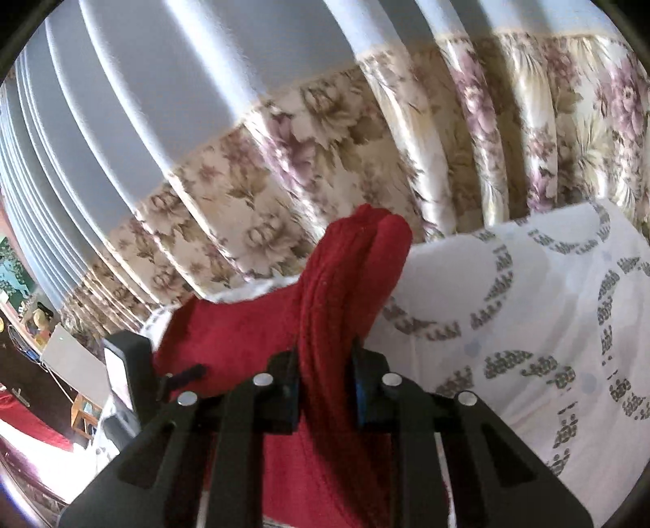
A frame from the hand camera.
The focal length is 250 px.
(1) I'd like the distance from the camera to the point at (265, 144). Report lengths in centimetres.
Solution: 34.6
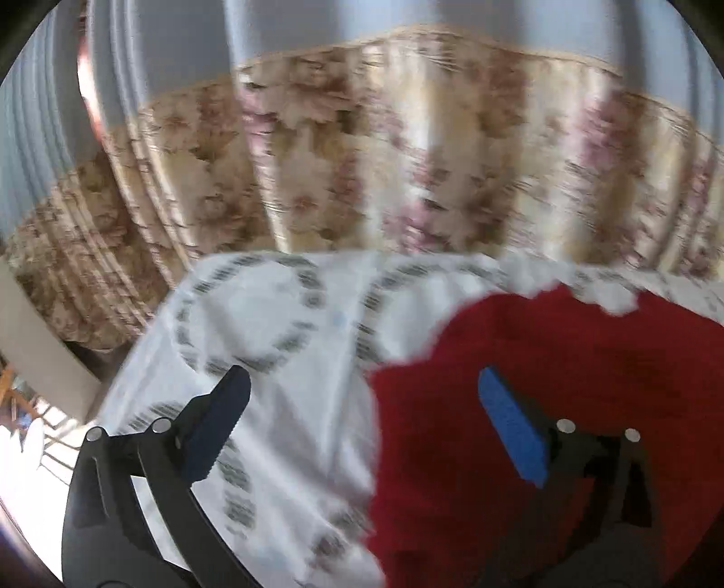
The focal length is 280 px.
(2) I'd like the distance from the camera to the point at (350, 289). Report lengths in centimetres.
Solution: 26.5
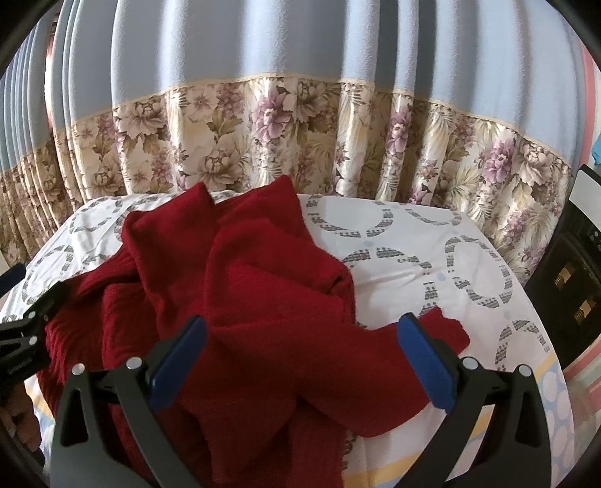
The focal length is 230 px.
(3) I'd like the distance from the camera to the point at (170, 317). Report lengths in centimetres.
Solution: 20.6
